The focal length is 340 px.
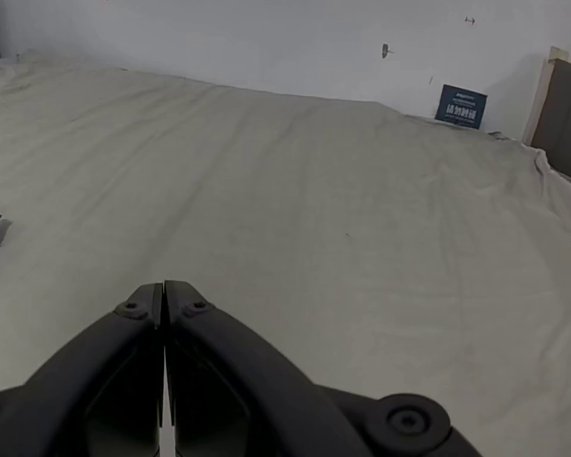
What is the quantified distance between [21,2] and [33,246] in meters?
1.287

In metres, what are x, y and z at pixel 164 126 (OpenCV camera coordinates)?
(-0.238, -0.201, 0.624)

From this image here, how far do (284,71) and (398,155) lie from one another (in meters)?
0.492

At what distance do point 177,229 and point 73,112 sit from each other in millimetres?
447

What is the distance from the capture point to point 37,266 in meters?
0.301

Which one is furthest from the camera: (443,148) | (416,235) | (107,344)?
(443,148)

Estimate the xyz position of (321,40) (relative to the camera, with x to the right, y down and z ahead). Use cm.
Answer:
(13.7, -54.7, 93.0)

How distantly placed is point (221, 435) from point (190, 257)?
31.6 cm

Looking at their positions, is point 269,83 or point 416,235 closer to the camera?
point 416,235

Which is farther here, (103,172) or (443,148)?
(443,148)

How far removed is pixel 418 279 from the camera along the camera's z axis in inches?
17.06

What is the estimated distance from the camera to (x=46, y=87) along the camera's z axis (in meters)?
0.684

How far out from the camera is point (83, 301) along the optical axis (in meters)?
0.295

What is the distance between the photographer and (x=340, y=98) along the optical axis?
103.2 cm

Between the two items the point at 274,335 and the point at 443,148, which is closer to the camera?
the point at 274,335

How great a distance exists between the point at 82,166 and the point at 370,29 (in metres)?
0.889

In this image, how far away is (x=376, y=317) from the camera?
1.239ft

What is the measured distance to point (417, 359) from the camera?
343 mm

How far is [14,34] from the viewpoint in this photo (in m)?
0.922

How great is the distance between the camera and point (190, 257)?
383 mm

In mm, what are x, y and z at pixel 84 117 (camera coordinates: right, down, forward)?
(-414, -223, 590)

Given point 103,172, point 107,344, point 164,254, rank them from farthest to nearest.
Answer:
point 103,172 > point 164,254 > point 107,344

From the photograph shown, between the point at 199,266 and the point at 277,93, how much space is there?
0.813m
